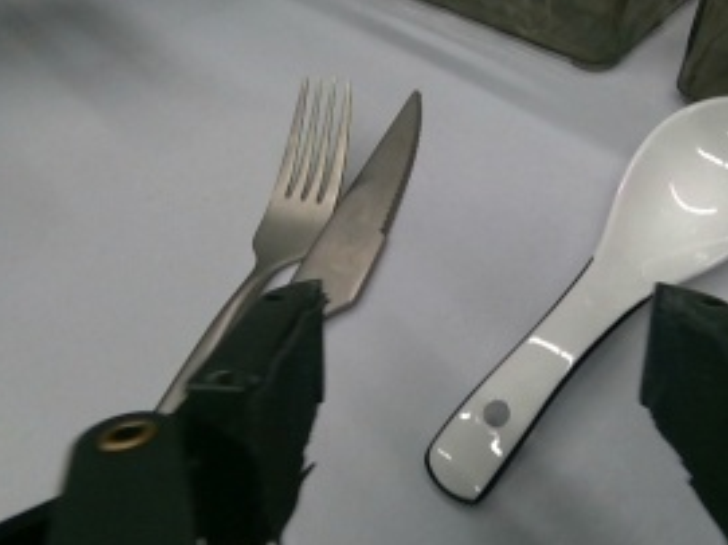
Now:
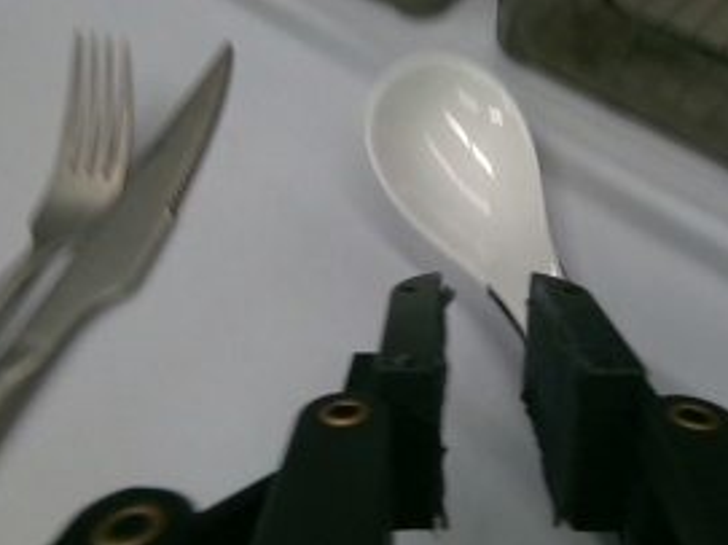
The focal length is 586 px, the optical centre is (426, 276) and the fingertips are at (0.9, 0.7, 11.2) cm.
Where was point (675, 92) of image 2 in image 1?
out of view
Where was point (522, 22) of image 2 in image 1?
[702, 72]
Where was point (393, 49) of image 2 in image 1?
[573, 96]
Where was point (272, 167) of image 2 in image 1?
[472, 199]
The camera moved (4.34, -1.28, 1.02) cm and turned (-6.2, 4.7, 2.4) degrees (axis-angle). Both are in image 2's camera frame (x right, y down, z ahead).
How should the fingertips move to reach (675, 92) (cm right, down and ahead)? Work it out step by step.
Same point in image 1: out of view, so can't triangulate
Estimated depth ≈ 15.1 cm
Right of the camera = (x − centre x) × depth ÷ focal length = (675 − 426) × 15.1 ÷ 586 = 6.4 cm
Down from the camera = (y − centre y) × depth ÷ focal length = (92 − 276) × 15.1 ÷ 586 = -4.7 cm
Offset = (right, down, depth) − fingertips = (6.4, -4.7, 15.1) − (0.9, 0.7, 11.2) = (5.5, -5.4, 3.9) cm
Is that point where the fingertips would close? no
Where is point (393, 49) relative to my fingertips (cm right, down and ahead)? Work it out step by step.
Same point in image 1: (573, 96)
Lens distortion: small
With the camera's turn undone = (573, 96) rotated by (6.2, -4.7, -2.4) degrees = (519, 22)
Disparity in x = 519 − 393 = 126 px
Pixels from centre = 519 − 426 = 93 px
Depth = (focal length × move right − pixels from centre × move ahead) ÷ disparity = (586 × 4.34 − 93 × 1.02) ÷ 126 = (2543.24 − 94.86) ÷ 126 = 2448.38 ÷ 126 = 19.4 cm
Right of the camera = (x − centre x) × depth ÷ focal length = (393 − 426) × 19.4 ÷ 586 = -1.1 cm
Down from the camera = (y − centre y) × depth ÷ focal length = (49 − 276) × 19.4 ÷ 586 = -7.5 cm
Offset = (right, down, depth) − fingertips = (-1.1, -7.5, 19.4) − (0.9, 0.7, 11.2) = (-2.0, -8.2, 8.2) cm
Is that point where the fingertips would close? no
